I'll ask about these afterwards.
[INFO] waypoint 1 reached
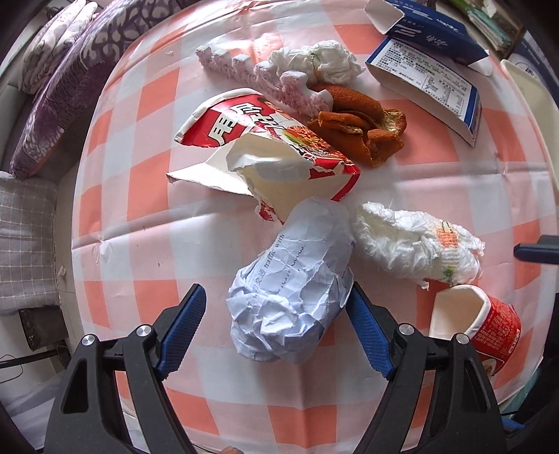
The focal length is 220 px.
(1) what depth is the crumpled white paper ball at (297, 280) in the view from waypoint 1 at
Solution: I'd say 8.5 centimeters.
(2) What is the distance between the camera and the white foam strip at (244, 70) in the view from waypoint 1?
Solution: It's roughly 13.0 centimeters from the lens.
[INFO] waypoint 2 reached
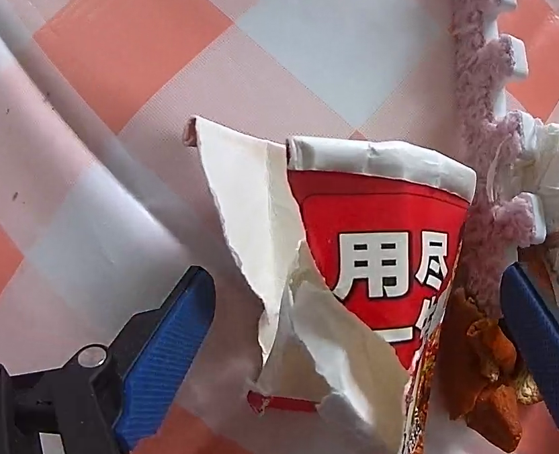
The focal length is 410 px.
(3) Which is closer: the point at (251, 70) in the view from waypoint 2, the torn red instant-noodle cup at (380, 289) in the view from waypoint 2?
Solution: That's the torn red instant-noodle cup at (380, 289) in the view from waypoint 2.
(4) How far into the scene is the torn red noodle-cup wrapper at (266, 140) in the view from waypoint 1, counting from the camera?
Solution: 8.2 centimeters from the camera.
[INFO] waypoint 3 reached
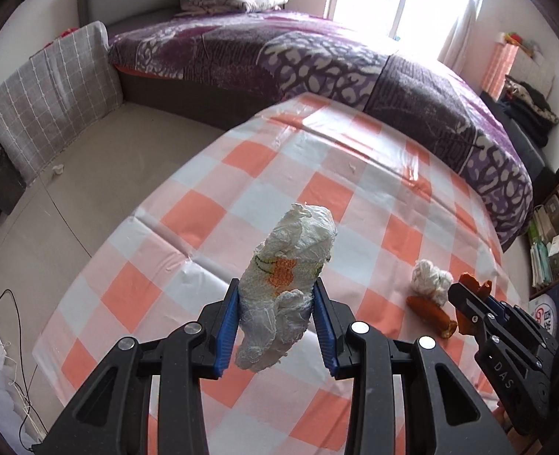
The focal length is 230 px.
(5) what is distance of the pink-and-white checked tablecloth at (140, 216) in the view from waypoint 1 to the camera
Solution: It's 16.1 centimeters away.
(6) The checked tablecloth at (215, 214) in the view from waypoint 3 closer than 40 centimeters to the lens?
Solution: yes
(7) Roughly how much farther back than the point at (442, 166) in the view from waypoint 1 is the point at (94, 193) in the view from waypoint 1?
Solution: 7.2 centimeters, approximately.
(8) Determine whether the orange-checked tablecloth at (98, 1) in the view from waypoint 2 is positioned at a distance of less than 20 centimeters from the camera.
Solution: yes
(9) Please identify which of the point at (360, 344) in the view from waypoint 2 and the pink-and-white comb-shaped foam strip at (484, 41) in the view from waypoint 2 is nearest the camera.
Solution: Looks like the point at (360, 344) in the view from waypoint 2.
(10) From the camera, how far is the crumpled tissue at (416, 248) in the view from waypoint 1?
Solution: Roughly 8.7 centimeters from the viewpoint.
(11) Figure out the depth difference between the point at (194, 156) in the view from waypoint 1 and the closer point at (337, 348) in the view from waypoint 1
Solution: The gap is 3.2 centimeters.
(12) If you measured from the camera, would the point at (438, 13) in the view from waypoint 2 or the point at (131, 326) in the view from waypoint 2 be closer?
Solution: Closer: the point at (131, 326) in the view from waypoint 2
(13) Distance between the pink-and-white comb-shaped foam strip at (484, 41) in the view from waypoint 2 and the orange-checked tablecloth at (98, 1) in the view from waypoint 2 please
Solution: Looks like 14.0 centimeters.
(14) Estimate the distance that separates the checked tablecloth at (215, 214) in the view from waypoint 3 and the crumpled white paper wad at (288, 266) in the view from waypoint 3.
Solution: About 16.2 centimeters, straight-line.
